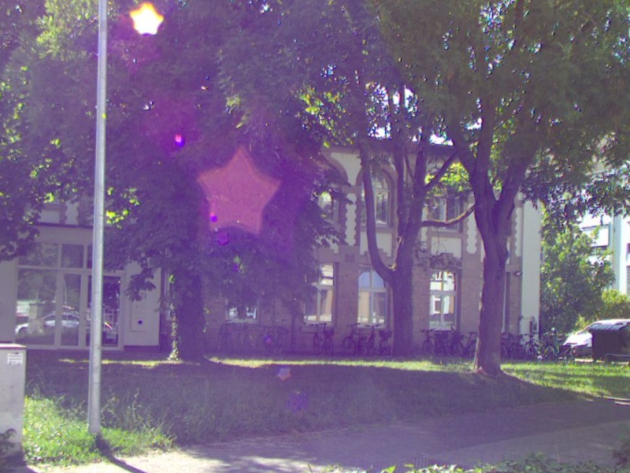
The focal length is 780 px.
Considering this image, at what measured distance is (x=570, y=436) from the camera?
9.00 m

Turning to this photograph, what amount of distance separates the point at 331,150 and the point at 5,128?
12.4m

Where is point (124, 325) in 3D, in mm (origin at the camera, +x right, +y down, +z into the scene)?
(-6009, 2679, 23951)

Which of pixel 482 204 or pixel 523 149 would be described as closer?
pixel 523 149

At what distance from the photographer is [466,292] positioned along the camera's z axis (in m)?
30.2

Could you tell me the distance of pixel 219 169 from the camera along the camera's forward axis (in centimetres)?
1205

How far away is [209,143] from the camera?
1122 centimetres

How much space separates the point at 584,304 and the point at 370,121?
40499 millimetres

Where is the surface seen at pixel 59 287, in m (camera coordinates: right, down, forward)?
(-7.89, 1.50, 23.46)

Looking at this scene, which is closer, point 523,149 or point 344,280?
point 523,149

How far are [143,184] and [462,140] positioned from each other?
5.67 m

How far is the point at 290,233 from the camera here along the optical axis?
1441 centimetres

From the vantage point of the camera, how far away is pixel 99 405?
881 centimetres

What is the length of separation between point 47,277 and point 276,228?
1359cm

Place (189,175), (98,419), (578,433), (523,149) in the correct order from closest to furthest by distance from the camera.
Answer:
(98,419), (578,433), (523,149), (189,175)

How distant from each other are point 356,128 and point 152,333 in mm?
17435

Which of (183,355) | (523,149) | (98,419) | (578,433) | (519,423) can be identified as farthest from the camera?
(183,355)

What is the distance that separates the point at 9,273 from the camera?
22.9 metres

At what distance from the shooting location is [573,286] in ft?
148

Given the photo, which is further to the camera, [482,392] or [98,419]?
[482,392]

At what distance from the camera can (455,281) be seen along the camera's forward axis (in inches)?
1211

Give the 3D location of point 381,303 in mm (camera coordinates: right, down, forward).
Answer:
(2480, 2452, 29854)

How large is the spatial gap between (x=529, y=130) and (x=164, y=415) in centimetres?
815
